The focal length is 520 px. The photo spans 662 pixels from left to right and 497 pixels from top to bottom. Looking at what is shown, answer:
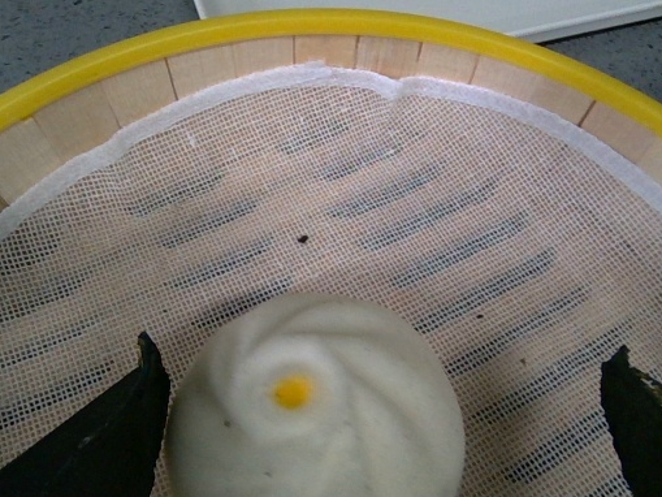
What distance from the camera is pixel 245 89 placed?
0.15 metres

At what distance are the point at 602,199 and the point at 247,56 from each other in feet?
0.35

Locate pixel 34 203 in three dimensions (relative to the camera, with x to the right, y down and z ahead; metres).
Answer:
(-0.075, -0.011, 0.131)

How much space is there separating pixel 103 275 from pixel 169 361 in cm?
3.0

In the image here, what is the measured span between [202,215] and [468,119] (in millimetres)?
82

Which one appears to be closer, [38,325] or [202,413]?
[202,413]

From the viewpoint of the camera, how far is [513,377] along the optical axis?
0.414 ft

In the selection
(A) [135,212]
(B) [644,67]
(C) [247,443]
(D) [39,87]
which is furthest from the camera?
(B) [644,67]

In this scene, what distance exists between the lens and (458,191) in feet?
0.51

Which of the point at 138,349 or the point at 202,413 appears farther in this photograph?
the point at 138,349

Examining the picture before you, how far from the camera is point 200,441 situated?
89mm

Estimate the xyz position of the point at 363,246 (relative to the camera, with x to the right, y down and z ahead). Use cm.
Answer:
(0.9, 0.0, 14.4)

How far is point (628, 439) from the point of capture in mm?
88

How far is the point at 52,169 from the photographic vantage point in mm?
133

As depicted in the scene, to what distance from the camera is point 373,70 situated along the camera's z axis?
150 millimetres

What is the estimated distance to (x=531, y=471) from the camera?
116 millimetres

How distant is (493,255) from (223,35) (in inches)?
3.65

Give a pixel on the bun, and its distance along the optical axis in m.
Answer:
(315, 449), 0.082 m
